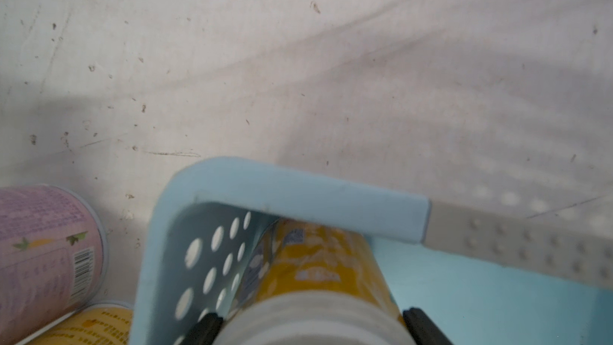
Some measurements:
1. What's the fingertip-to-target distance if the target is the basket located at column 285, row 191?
59 millimeters
